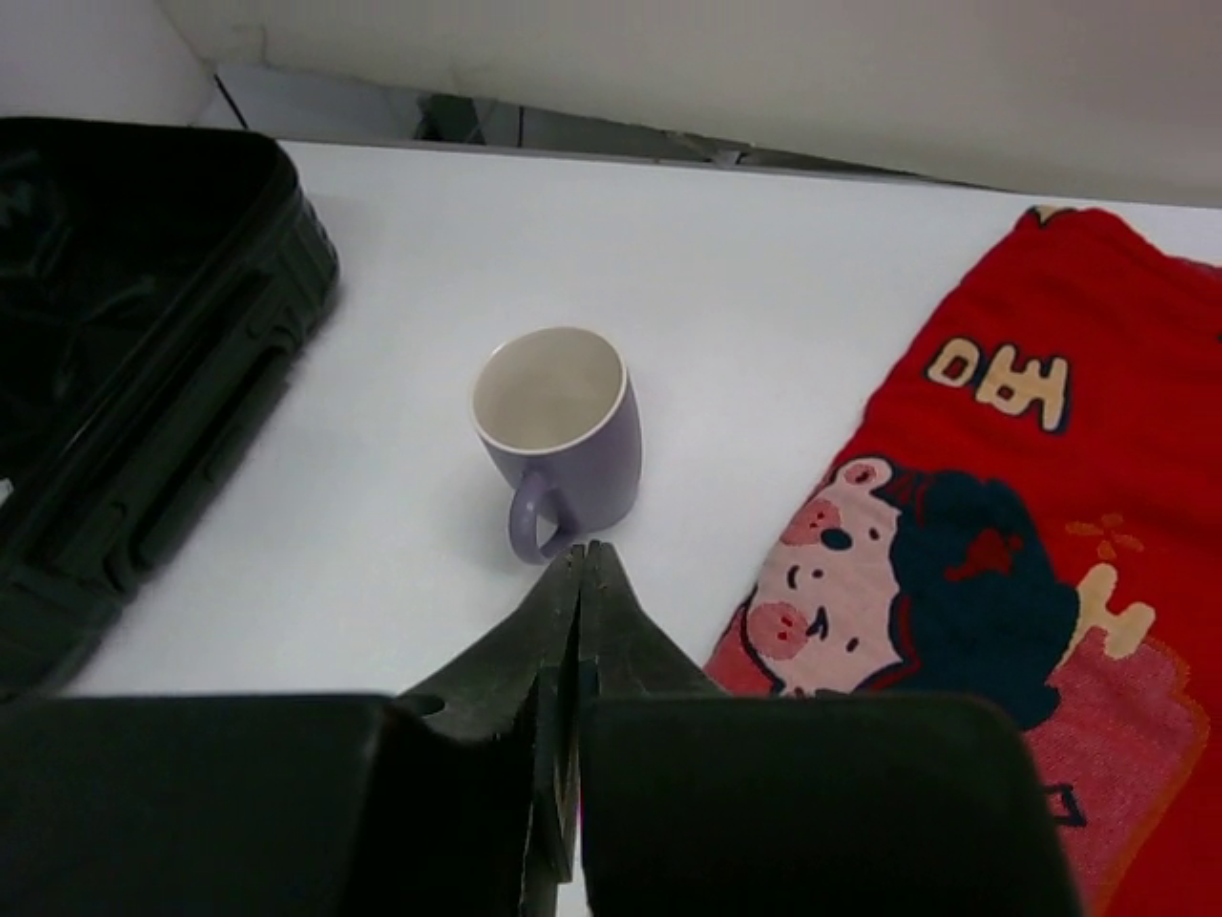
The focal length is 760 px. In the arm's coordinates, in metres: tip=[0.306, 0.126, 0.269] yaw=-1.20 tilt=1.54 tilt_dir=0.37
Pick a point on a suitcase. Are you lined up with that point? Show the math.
Suitcase: at (136, 362)
Where the gripper would land if lowered straight down: (697, 832)
Error right in the image ~ -0.285 m
Error up in the image ~ 0.229 m
Image right, in the arm's axes = (cos(yaw), sin(yaw)) = (cos(-1.20), sin(-1.20)) = (0.362, -0.932)
Image up, in the arm's axes = (-sin(yaw), cos(yaw)) = (0.932, 0.362)
Move = error right * image right + error up * image up = -0.285 * (0.362, -0.932) + 0.229 * (0.932, 0.362) = (0.110, 0.349) m
Goal = tip + move = (0.306, 0.126) + (0.110, 0.349) = (0.416, 0.475) m
Distance to move = sqrt(0.110**2 + 0.349**2) = 0.366 m
Lined up (within 0.02 m)? 0.366 >= 0.02, so no
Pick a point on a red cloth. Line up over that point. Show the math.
Red cloth: at (991, 554)
Where the gripper would land if lowered straight down: (697, 832)
Error right in the image ~ 0.153 m
Error up in the image ~ 0.109 m
Image right, in the arm's axes = (cos(yaw), sin(yaw)) = (cos(-1.20), sin(-1.20)) = (0.362, -0.932)
Image up, in the arm's axes = (-sin(yaw), cos(yaw)) = (0.932, 0.362)
Move = error right * image right + error up * image up = 0.153 * (0.362, -0.932) + 0.109 * (0.932, 0.362) = (0.157, -0.103) m
Goal = tip + move = (0.306, 0.126) + (0.157, -0.103) = (0.463, 0.023) m
Distance to move = sqrt(0.157**2 + (-0.103)**2) = 0.188 m
Already lined up (within 0.02 m)? 0.188 >= 0.02, so no
